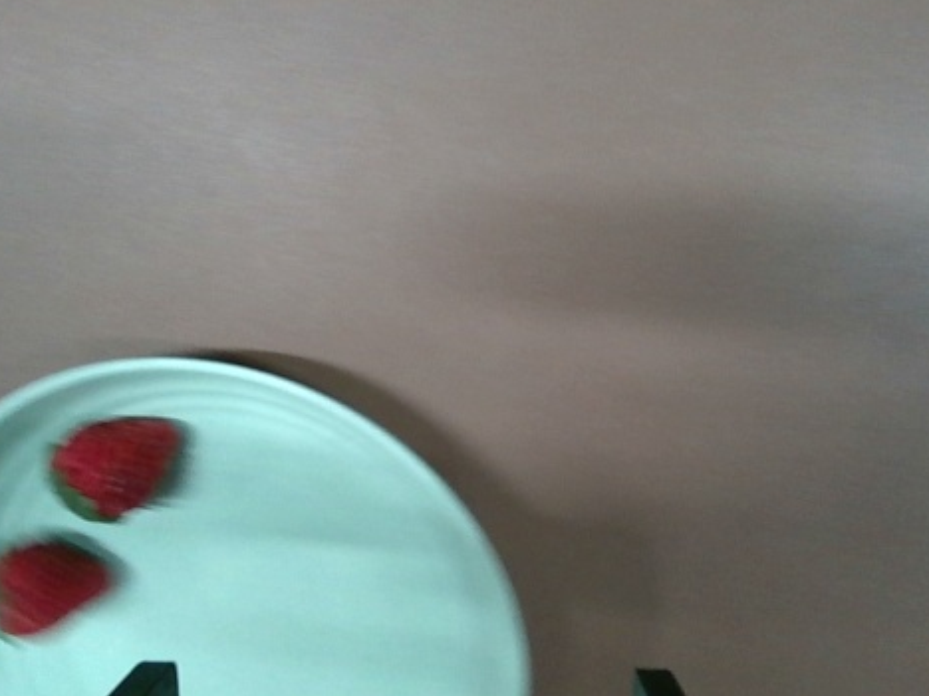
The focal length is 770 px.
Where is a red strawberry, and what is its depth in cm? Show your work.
Location: (44, 580)
Opposite edges: (27, 546), (63, 617)
Span in pixels = √((63 - 27)² + (617 - 546)²) = 80 px
Real span ≈ 2.5 cm
Depth = focal length × real span / span in pixels = 770 × 2.5 / 80 = 24.1 cm
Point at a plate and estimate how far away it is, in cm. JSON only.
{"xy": [326, 599], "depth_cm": 24.9}
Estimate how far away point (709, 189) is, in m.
0.210
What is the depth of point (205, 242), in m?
0.225
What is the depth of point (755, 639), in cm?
24.7
